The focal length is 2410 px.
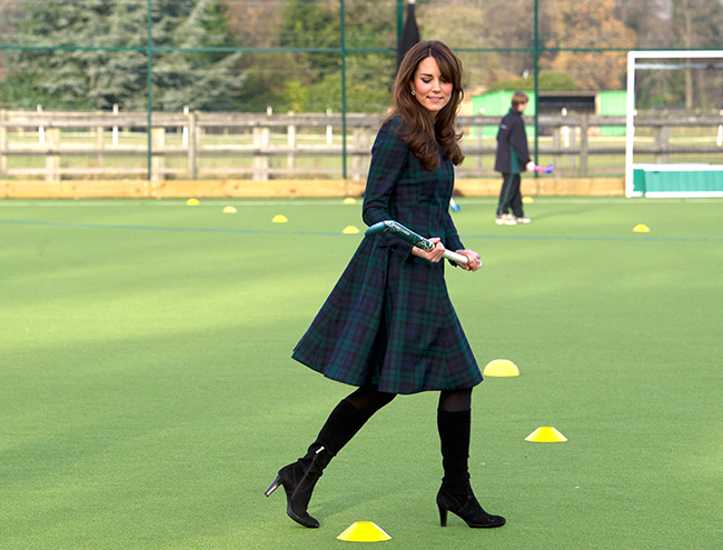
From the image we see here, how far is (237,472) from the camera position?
32.3 ft

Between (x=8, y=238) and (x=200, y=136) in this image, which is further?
(x=200, y=136)

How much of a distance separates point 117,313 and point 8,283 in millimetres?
3923

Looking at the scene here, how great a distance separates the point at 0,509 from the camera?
29.1 ft

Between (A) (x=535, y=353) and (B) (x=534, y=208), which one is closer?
(A) (x=535, y=353)

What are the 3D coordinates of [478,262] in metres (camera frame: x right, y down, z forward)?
(0.40, -0.04, 8.22)

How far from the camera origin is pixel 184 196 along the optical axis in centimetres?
4584

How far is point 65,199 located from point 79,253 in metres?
19.1

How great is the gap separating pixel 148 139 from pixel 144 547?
3898cm

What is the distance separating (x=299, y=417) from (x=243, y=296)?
8.48 metres

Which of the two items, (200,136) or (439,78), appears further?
(200,136)

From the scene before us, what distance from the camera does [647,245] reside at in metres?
28.6

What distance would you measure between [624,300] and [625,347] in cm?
420

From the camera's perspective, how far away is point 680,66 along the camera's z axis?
48.1m

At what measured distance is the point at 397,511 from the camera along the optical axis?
8883 mm

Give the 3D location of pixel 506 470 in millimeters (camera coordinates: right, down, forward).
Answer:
(596, 803, 9906)

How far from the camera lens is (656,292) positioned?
67.3 ft

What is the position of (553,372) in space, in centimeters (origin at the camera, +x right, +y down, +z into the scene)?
(109, 56, 1377)

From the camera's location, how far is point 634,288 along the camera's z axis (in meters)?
21.0

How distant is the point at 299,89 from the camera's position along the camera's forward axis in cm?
7075

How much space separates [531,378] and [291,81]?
61256 mm

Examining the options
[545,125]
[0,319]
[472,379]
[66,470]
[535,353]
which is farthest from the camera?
[545,125]

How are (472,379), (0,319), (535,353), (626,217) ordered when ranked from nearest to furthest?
(472,379), (535,353), (0,319), (626,217)
